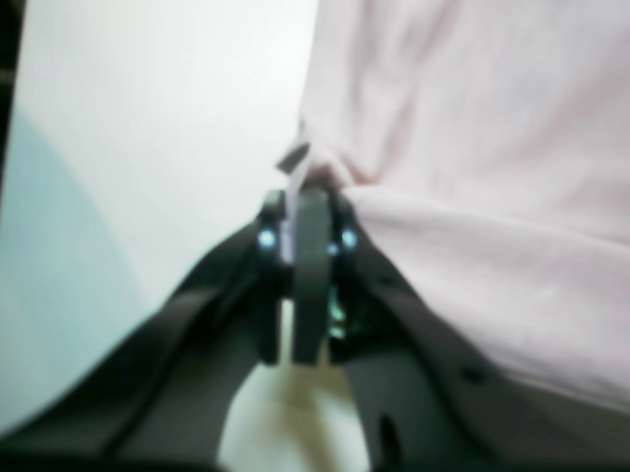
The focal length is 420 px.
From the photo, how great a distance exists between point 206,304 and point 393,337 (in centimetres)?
3.5

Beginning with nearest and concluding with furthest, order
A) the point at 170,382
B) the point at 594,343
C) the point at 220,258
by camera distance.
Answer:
1. the point at 170,382
2. the point at 220,258
3. the point at 594,343

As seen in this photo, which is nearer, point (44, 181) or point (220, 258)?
point (220, 258)

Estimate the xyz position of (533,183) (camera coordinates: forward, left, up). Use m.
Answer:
(0.183, -0.093, 0.022)

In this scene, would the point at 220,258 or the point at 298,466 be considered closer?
the point at 220,258

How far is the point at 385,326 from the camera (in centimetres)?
8.0

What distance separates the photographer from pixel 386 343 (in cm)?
8.0

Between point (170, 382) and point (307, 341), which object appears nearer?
point (170, 382)

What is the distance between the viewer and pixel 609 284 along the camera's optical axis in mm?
173

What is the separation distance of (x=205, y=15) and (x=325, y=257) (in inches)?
7.34

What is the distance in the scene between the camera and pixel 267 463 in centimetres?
19.5

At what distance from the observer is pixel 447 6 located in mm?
198

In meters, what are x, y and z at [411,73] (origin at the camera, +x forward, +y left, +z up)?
(0.193, -0.044, 0.074)

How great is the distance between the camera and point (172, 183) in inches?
8.56

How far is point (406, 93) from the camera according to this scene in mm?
192

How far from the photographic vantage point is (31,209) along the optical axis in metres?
0.230

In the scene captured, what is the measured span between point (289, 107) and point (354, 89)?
35 mm

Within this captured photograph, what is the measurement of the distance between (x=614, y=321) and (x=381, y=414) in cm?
13.9

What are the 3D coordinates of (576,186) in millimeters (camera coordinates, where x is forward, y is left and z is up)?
(180, -110, 21)

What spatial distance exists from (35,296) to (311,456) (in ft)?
0.566

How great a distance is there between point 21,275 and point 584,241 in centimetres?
28.3

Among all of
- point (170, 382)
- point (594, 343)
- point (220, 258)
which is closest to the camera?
point (170, 382)

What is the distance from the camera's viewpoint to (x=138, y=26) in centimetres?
22.9
